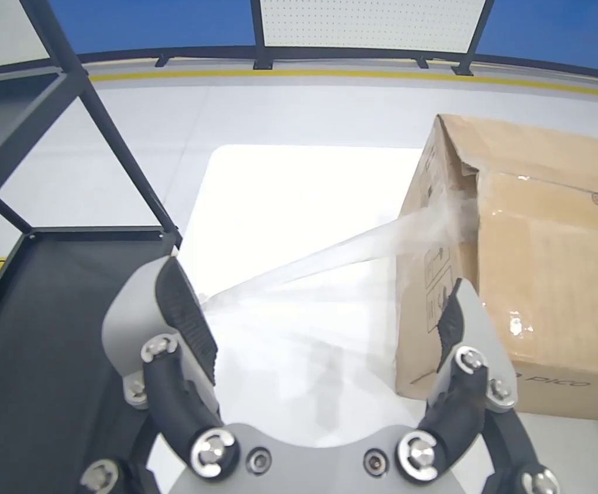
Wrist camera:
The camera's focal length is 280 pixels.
Q: How far into the scene is the point at (535, 70), counting from the camera?
A: 2.02 metres
Q: Of the point at (573, 33) and the point at (432, 291), is the latter farther from the camera?
A: no
Q: how far away is the point at (253, 140) from the camera in this shot
A: 1.59 metres
